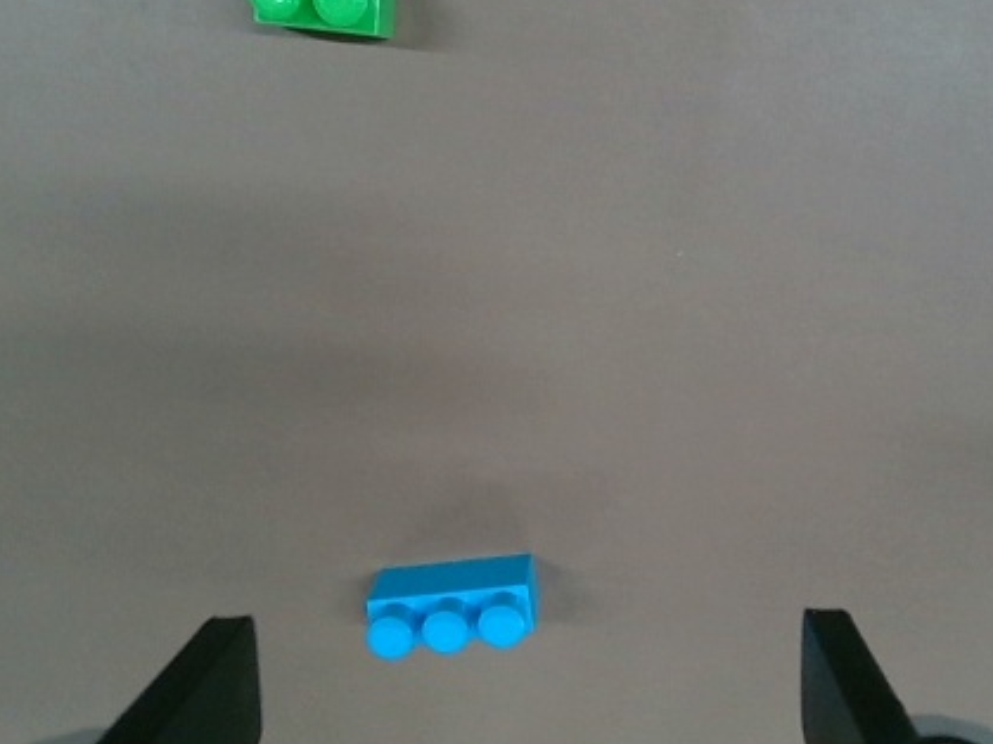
Is the block near x=425, y=605 rightward of where the gripper currently is?
no

How much more must the gripper move forward for its fingers to be level with the block near x=425, y=605?
34.9 cm more.

